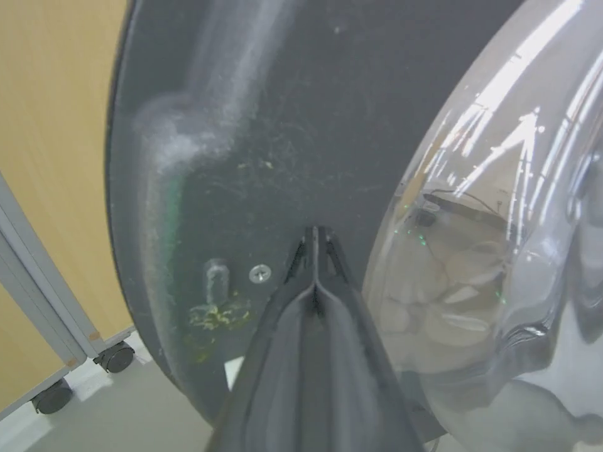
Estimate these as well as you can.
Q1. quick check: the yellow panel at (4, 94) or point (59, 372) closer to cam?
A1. The yellow panel at (4, 94) is nearer the lens.

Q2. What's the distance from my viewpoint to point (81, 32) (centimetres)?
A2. 45.3 cm from the camera.

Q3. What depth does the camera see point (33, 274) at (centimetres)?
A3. 54.4 cm or so.

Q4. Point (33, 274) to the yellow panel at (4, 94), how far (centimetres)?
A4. About 29.6 cm apart.

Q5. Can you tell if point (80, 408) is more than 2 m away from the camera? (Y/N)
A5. N.

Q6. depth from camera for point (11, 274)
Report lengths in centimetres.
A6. About 52.2 cm from the camera.

